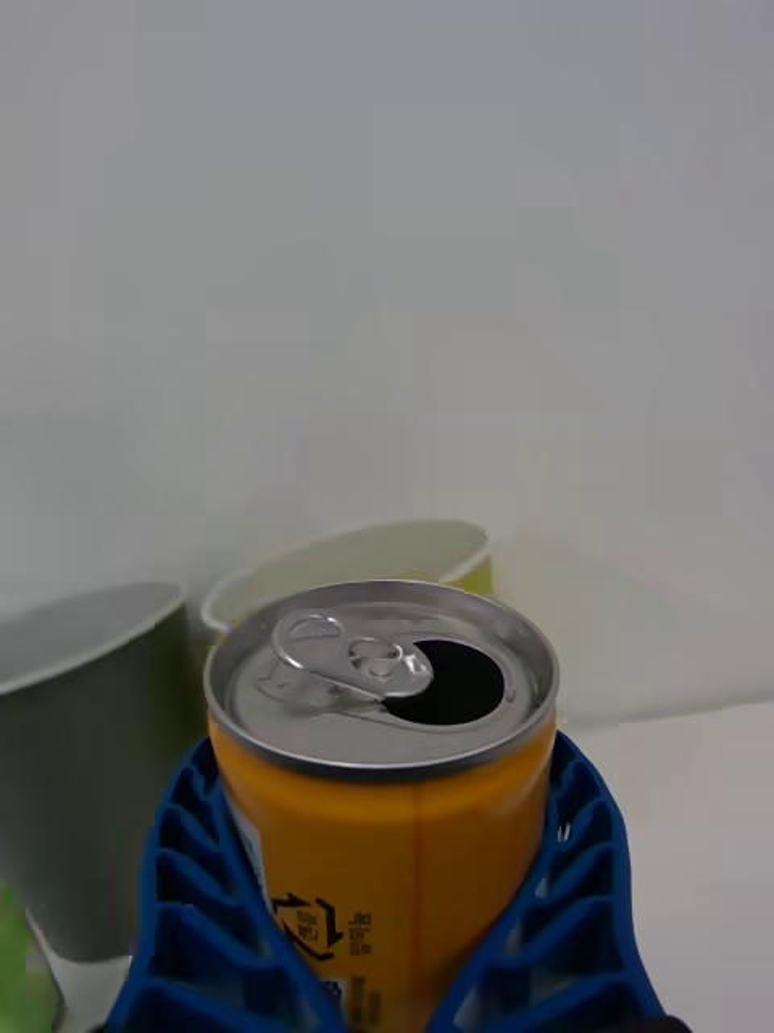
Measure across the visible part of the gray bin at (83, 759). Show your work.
Real size ≈ 27.9 cm
Edge pixels: (102, 589), (102, 961)
Apparent size = 961 - 589 = 372 px
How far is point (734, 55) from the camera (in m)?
0.424
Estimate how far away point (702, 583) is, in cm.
52.9
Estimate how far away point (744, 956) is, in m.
0.353
